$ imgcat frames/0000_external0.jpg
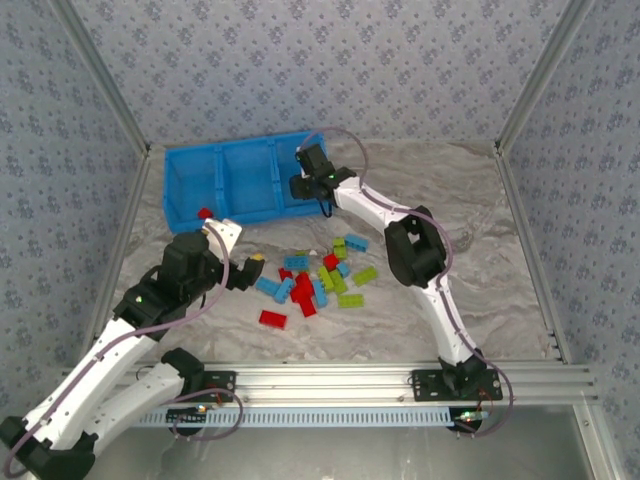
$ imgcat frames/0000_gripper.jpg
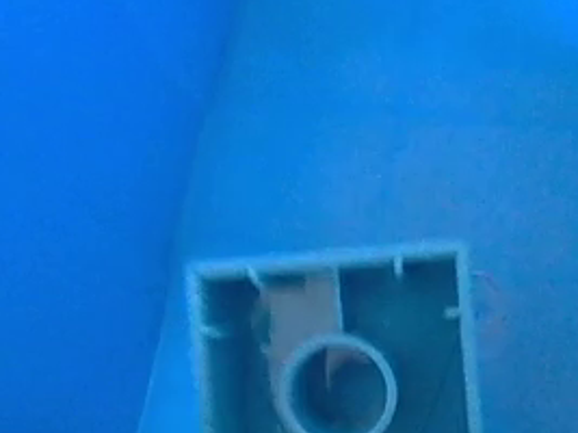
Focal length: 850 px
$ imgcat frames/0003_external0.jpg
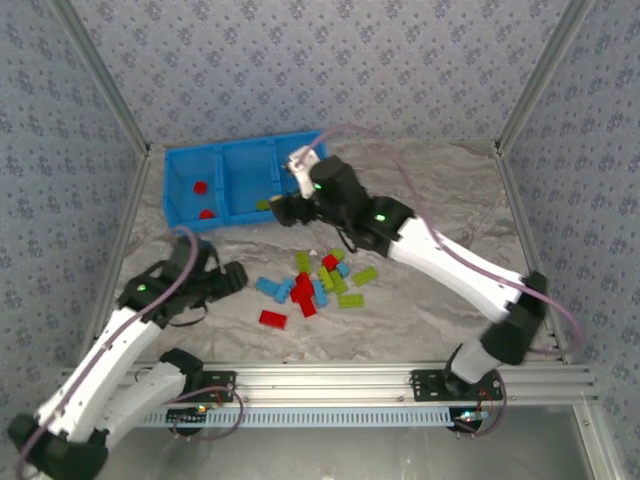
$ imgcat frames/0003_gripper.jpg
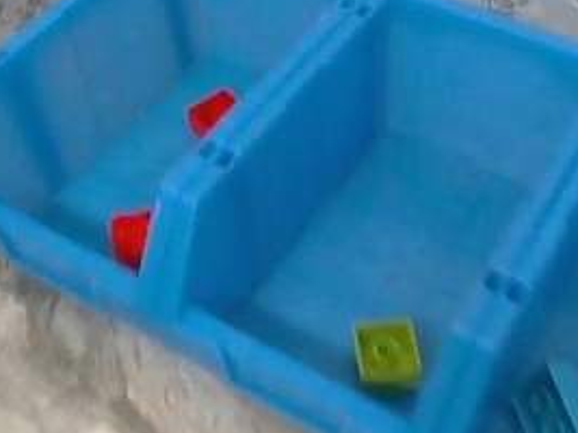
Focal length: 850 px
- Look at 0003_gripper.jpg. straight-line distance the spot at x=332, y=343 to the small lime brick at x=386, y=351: 39 millimeters.
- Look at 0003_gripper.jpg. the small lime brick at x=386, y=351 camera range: 446 millimeters.
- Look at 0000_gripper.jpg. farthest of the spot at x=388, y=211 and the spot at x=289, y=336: The spot at x=388, y=211.
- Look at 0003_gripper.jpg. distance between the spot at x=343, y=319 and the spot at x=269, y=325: 42 millimeters.
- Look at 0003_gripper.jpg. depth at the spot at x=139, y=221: 508 millimeters.
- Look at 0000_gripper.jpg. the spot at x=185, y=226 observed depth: 185 millimeters.
